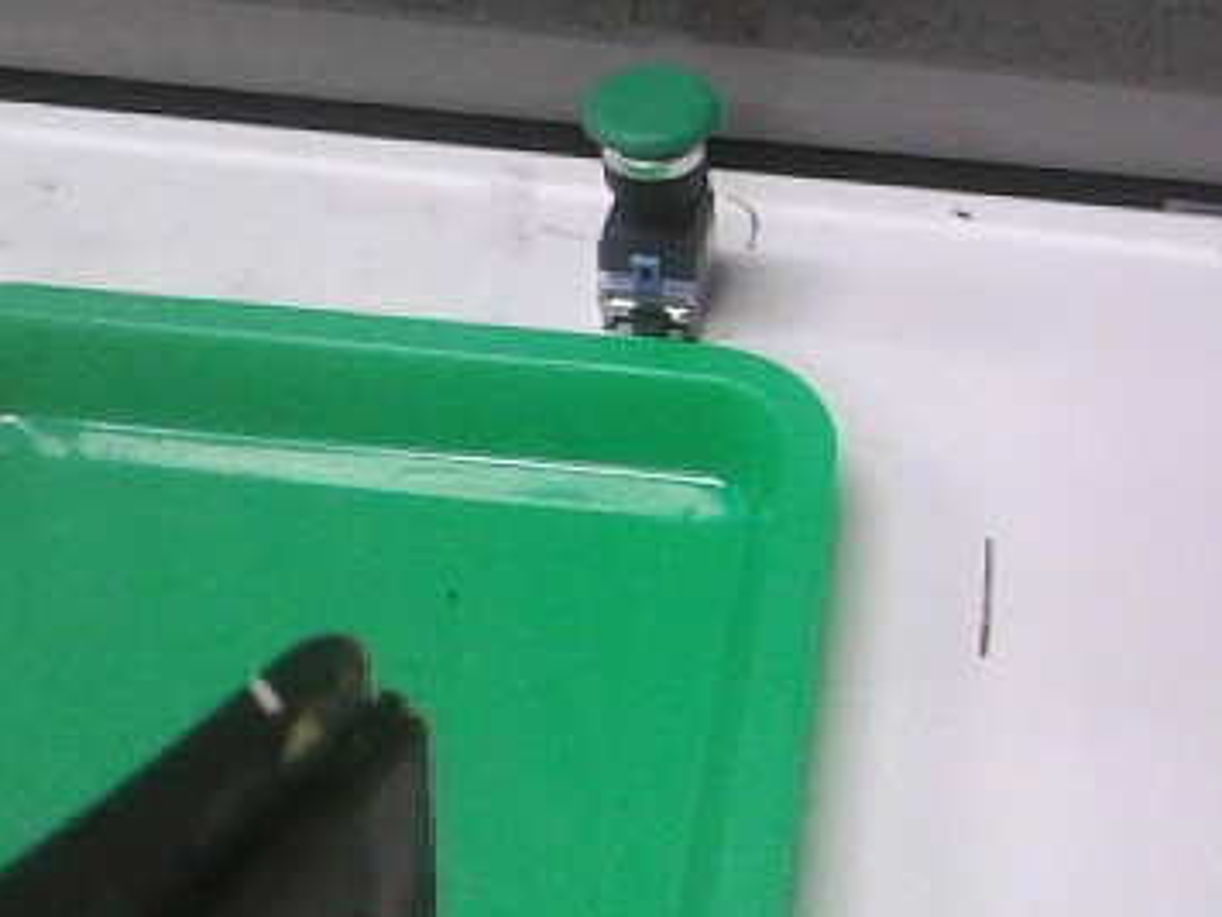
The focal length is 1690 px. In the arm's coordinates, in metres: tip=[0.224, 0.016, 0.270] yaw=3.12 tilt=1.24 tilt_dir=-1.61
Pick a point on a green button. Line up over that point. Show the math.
Green button: pixel (650, 115)
Where the gripper would land: below the picture
Error right in the picture: about -0.060 m
Error up in the picture: about 0.322 m
Picture right, in the arm's axes = (cos(yaw), sin(yaw)) = (cos(3.12), sin(3.12)) = (-1.000, 0.022)
Picture up, in the arm's axes = (-sin(yaw), cos(yaw)) = (-0.022, -1.000)
Move = error right * picture right + error up * picture up = -0.060 * (-1.000, 0.022) + 0.322 * (-0.022, -1.000) = (0.053, -0.323) m
Goal = tip + move = (0.224, 0.016) + (0.053, -0.323) = (0.277, -0.307) m
Distance to move = sqrt(0.053^2 + (-0.323)^2) = 0.327 m
Lined up before moving (within 0.02 m)? 0.327 >= 0.02, so no
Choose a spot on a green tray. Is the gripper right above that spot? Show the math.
Green tray: pixel (70, 510)
Where the gripper would land: below the picture
Error right in the picture: about -0.207 m
Error up in the picture: about 0.237 m
Picture right, in the arm's axes = (cos(yaw), sin(yaw)) = (cos(3.12), sin(3.12)) = (-1.000, 0.022)
Picture up, in the arm's axes = (-sin(yaw), cos(yaw)) = (-0.022, -1.000)
Move = error right * picture right + error up * picture up = -0.207 * (-1.000, 0.022) + 0.237 * (-0.022, -1.000) = (0.202, -0.242) m
Goal = tip + move = (0.224, 0.016) + (0.202, -0.242) = (0.426, -0.226) m
Distance to move = sqrt(0.202^2 + (-0.242)^2) = 0.315 m
Lined up (within 0.02 m)? 0.315 >= 0.02, so no
